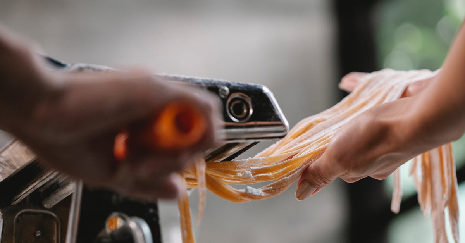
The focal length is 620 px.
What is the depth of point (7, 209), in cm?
57.2
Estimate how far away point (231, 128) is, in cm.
46.9
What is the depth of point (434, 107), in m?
0.50
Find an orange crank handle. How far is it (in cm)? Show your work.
Pixel: (167, 131)
Edge pixels: (113, 149), (205, 118)
Apparent size = √((205 − 113)² + (149 − 118)²) = 97 px
Real size ≈ 6.0 cm
Distance = focal length × real size ÷ apparent size = 620 × 6.0 ÷ 97 = 38.4 cm
